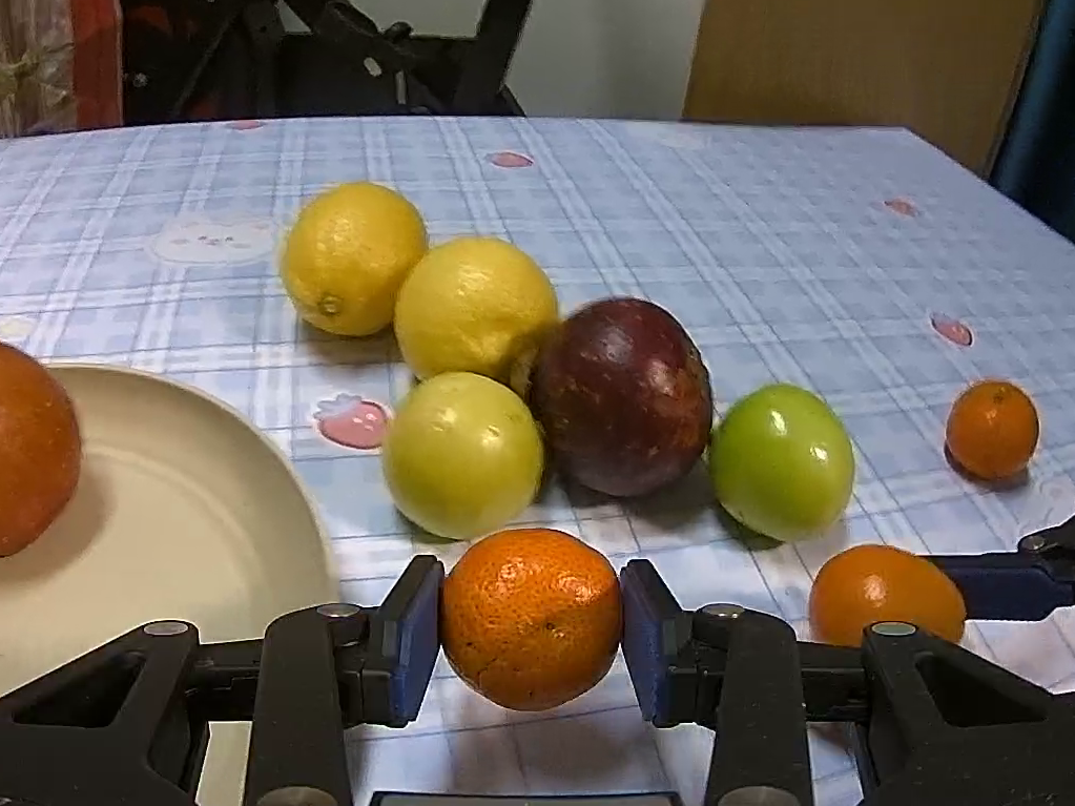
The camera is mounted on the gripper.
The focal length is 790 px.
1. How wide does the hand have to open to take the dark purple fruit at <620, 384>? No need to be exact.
0.05 m
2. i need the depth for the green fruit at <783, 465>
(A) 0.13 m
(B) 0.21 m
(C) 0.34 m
B
